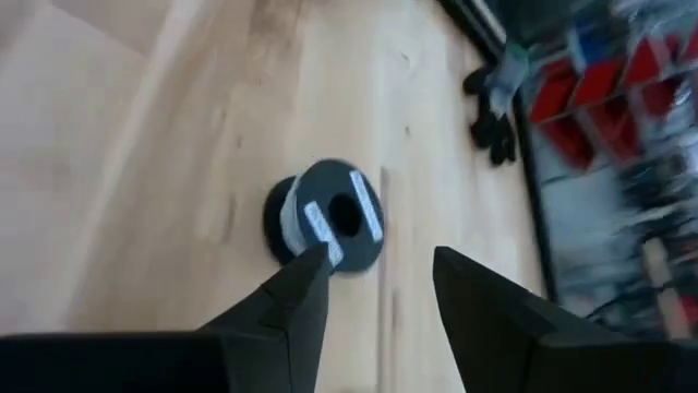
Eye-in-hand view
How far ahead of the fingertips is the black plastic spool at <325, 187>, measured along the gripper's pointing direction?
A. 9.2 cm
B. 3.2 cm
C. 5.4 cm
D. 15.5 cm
A

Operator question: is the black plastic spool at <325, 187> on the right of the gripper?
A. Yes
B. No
B

